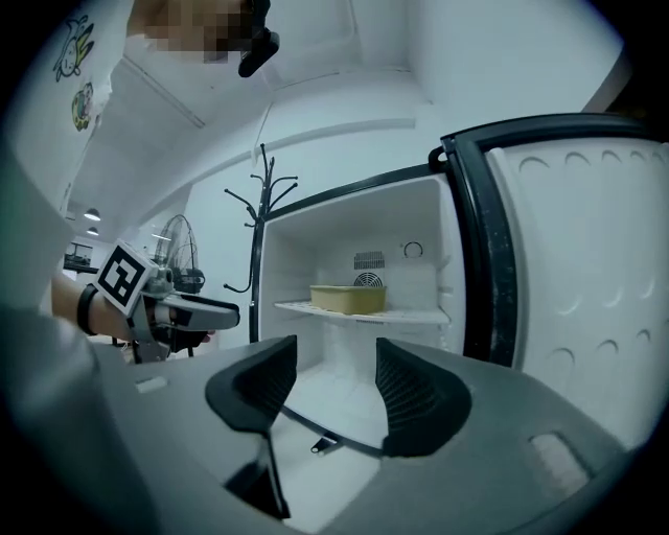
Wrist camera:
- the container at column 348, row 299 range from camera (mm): 256
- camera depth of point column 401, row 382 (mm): 62
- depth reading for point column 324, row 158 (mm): 899
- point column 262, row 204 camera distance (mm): 687
